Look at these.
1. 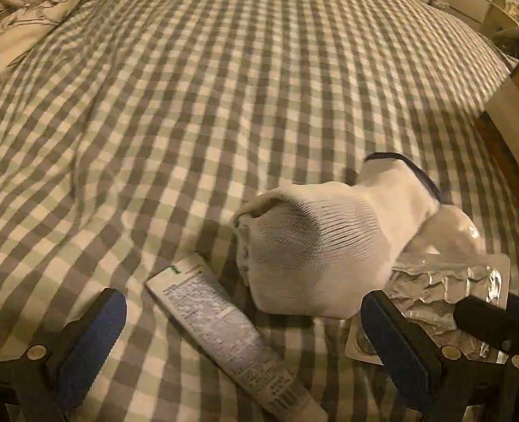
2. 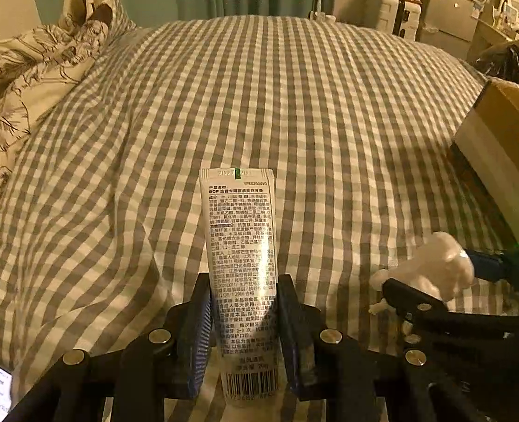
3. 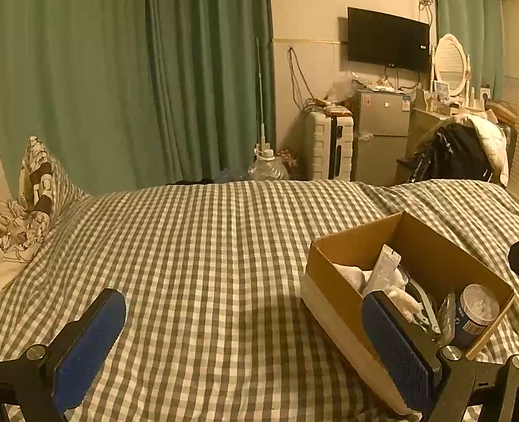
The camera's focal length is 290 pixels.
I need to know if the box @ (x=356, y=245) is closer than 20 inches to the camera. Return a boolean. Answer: true
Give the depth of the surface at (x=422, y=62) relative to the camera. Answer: 71 inches
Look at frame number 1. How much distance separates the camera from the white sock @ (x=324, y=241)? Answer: 4 inches
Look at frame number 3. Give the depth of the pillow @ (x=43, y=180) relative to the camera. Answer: 18 inches
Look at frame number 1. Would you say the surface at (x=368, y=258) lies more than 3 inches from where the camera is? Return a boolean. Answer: true
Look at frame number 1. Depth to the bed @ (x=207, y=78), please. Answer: 9 inches
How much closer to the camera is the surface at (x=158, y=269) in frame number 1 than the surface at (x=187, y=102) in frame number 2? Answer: 7 inches
